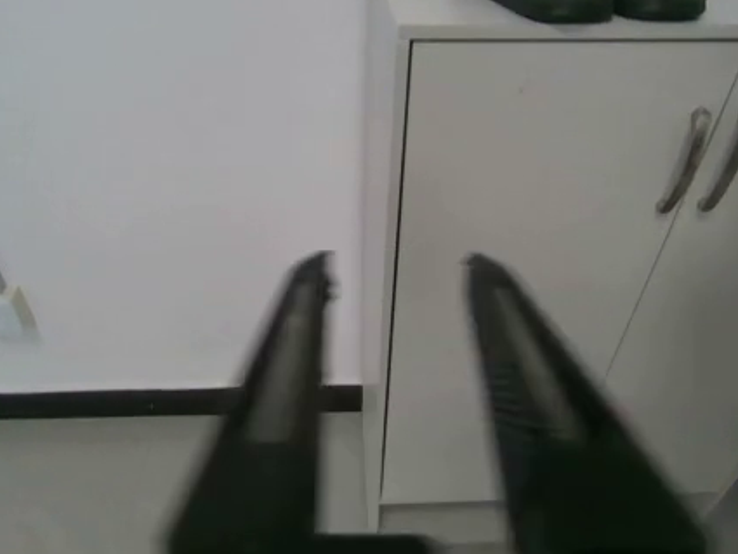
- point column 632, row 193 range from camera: 518 millimetres.
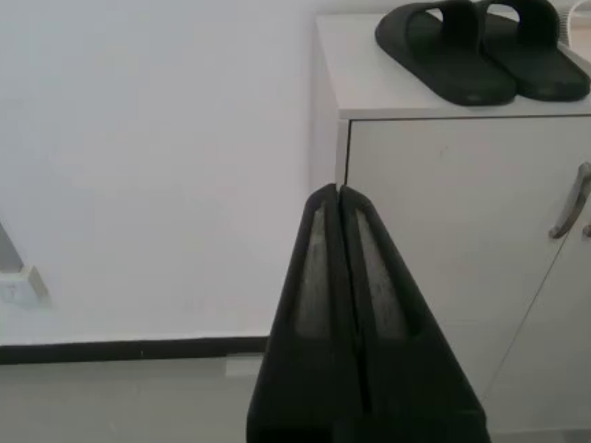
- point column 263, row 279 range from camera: 939 millimetres.
